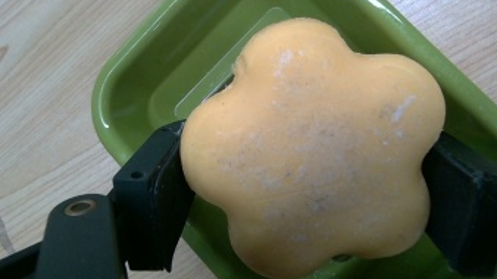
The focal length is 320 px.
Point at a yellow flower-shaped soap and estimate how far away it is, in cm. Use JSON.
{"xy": [306, 143], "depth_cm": 6.8}
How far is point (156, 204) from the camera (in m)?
0.07
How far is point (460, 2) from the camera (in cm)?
11.6
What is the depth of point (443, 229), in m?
0.08
